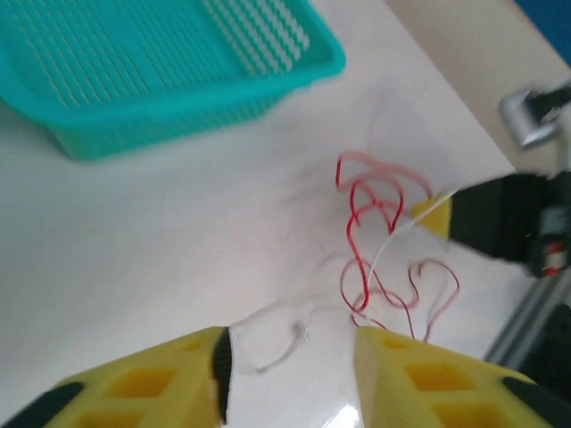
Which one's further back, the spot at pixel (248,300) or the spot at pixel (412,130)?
spot at pixel (412,130)
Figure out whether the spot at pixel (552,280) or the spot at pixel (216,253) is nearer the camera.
spot at pixel (216,253)
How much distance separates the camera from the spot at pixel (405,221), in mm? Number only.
411
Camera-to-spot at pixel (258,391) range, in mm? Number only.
259
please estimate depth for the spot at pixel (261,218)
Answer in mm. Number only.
326
